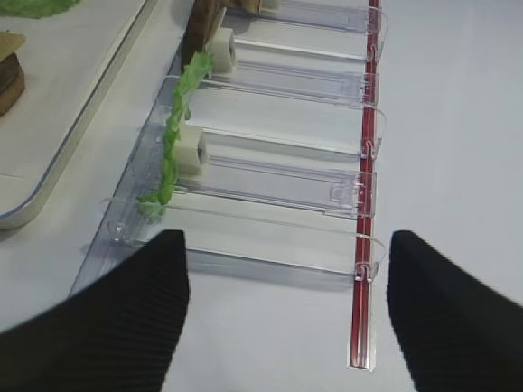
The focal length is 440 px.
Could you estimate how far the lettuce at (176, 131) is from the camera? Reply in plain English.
From the lens, the lettuce at (176, 131) is about 239 millimetres away.

